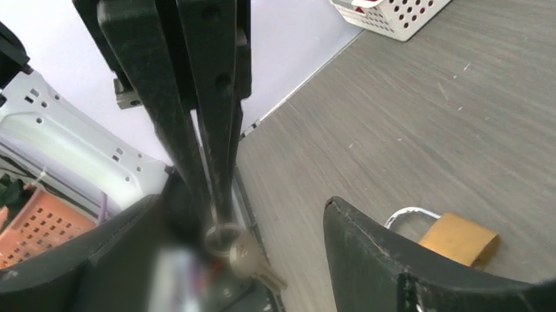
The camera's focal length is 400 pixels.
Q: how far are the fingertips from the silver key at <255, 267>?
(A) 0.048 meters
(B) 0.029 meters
A
